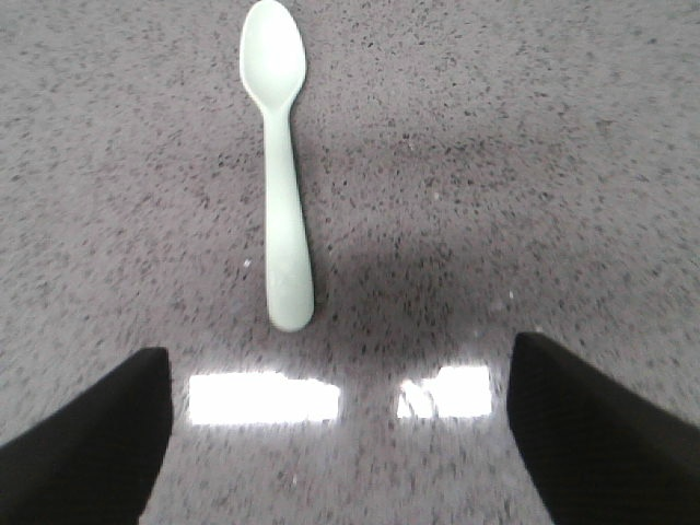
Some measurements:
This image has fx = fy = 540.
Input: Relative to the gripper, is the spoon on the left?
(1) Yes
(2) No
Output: 1
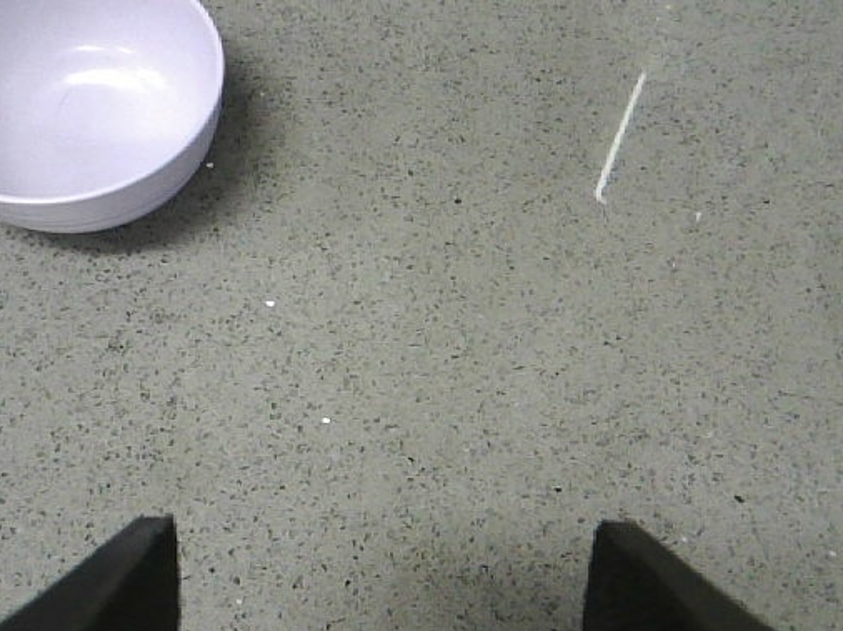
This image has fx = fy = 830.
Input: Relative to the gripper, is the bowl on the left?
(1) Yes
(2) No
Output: 1
